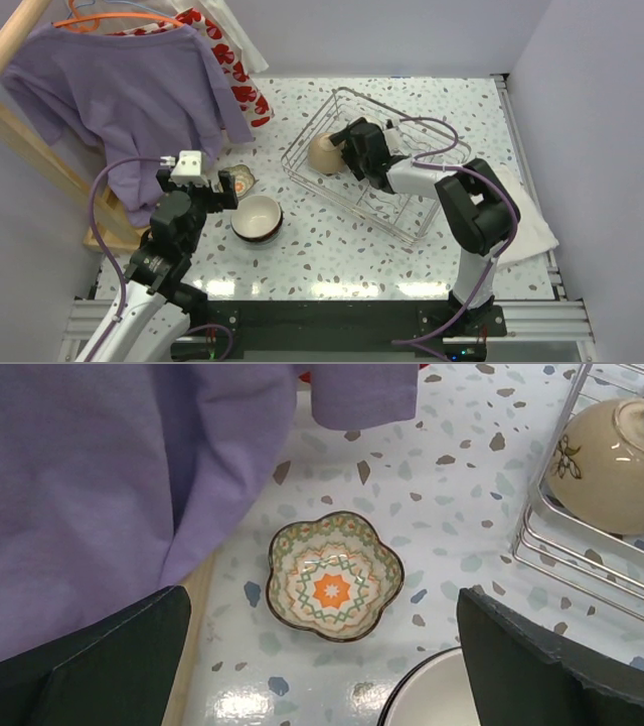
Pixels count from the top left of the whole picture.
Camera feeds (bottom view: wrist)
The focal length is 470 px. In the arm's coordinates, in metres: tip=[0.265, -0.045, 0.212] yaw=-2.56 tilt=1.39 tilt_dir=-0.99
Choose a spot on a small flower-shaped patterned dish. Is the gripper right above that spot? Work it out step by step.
Small flower-shaped patterned dish: pixel (336, 574)
Where the gripper would land: (326, 709)
Gap right in the picture ≈ 0.006 m
Gap up in the picture ≈ 0.100 m
Picture right, in the arm's axes = (cos(yaw), sin(yaw)) = (cos(-2.56), sin(-2.56)) = (-0.836, -0.549)
Picture up, in the arm's axes = (-sin(yaw), cos(yaw)) = (0.549, -0.836)
Move = gap right × picture right + gap up × picture up = 0.006 × (-0.836, -0.549) + 0.100 × (0.549, -0.836) = (0.050, -0.087) m
Target = tip + move = (0.265, -0.045) + (0.050, -0.087) = (0.315, -0.132) m
Distance to move = √(0.050² + (-0.087)²) = 0.100 m
Lined up (within 0.02 m)? 0.100 ≥ 0.02, so no
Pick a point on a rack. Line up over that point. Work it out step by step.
Rack: pixel (579, 555)
Where the gripper would land: (326, 709)
Gap right in the picture ≈ 0.210 m
Gap up in the picture ≈ 0.123 m
Picture right, in the arm's axes = (cos(yaw), sin(yaw)) = (cos(-2.56), sin(-2.56)) = (-0.836, -0.549)
Picture up, in the arm's axes = (-sin(yaw), cos(yaw)) = (0.549, -0.836)
Move = gap right × picture right + gap up × picture up = 0.210 × (-0.836, -0.549) + 0.123 × (0.549, -0.836) = (-0.108, -0.218) m
Target = tip + move = (0.265, -0.045) + (-0.108, -0.218) = (0.157, -0.263) m
Distance to move = √((-0.108)² + (-0.218)²) = 0.243 m
Lined up before the move (within 0.02 m)? 0.243 ≥ 0.02, so no
